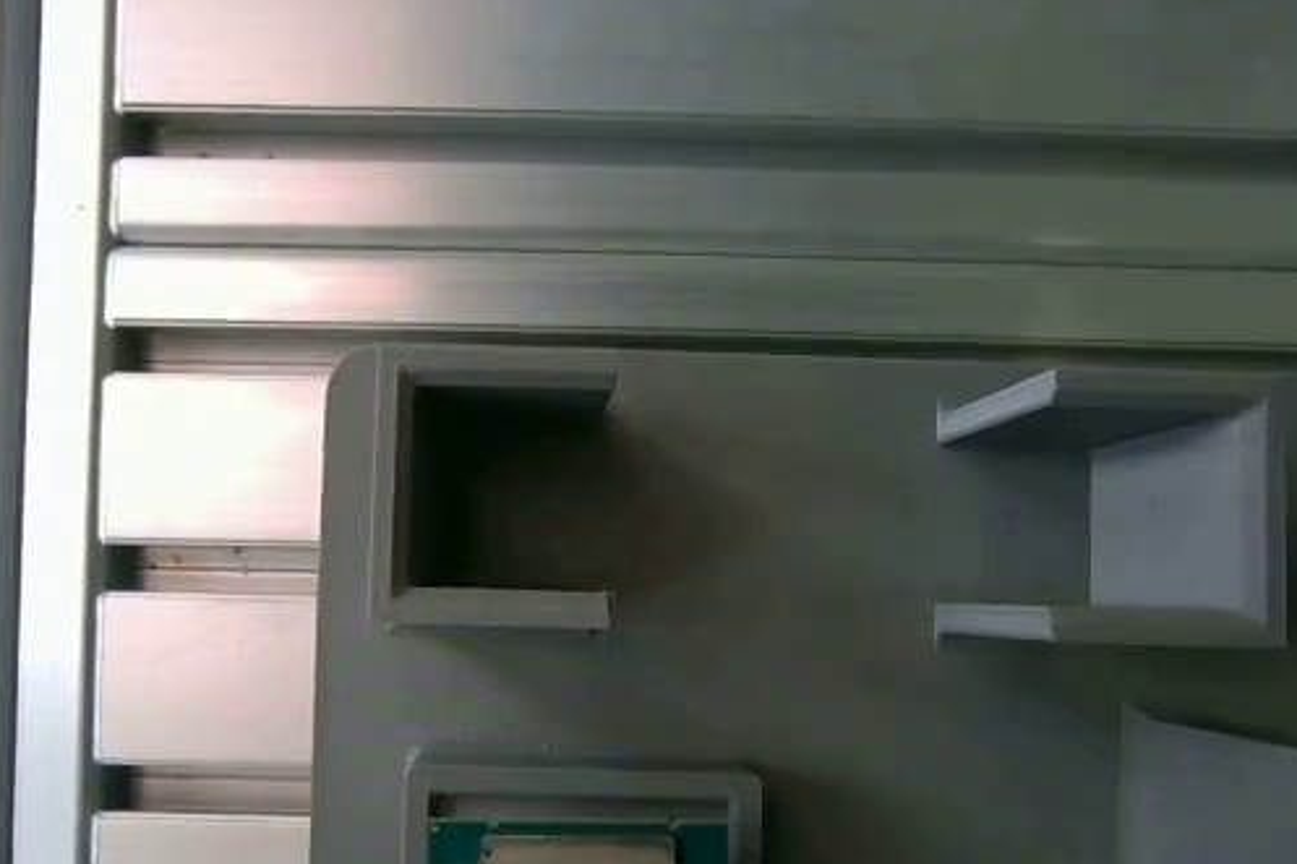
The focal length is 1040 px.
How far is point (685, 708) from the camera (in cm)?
17.9
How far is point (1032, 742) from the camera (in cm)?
18.0
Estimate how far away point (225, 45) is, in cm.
19.0
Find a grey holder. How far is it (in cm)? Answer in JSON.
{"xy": [1178, 502], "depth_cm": 15.8}
